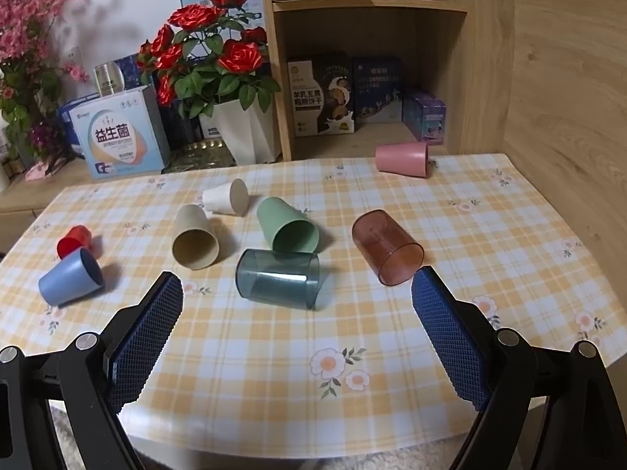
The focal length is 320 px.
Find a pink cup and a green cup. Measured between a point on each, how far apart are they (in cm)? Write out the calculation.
Pink cup: pixel (405, 159), depth ≈ 59.8 cm
Green cup: pixel (278, 228), depth ≈ 41.7 cm
Offset across the image ≈ 26.7 cm
Depth offset = 59.8 - 41.7 = 18.1 cm
Straight-line distance = sqrt(offset across the image^2 + depth offset^2) = sqrt(26.7^2 + 18.1^2) = 32.3 cm
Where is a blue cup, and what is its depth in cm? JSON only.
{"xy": [77, 276], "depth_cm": 37.7}
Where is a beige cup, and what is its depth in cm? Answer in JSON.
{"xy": [196, 248], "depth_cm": 47.5}
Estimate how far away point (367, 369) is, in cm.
29.6
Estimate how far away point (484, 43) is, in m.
0.535
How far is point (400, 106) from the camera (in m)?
0.913
